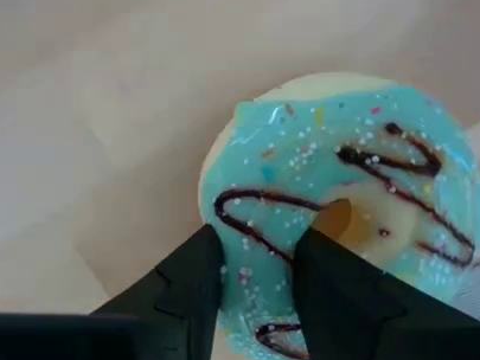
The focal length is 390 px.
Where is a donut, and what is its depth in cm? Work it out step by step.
Position in the image: (341, 156)
Edge pixels: (225, 259), (469, 148)
Size in the image = √((469 - 225)² + (259 - 148)²) = 268 px
True size ≈ 6.4 cm
Distance from the camera = focal length · true size / size in the image = 390 · 6.4 / 268 = 9.3 cm
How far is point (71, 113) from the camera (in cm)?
13.2
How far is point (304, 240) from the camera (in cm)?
9.0
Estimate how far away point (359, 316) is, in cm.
6.2
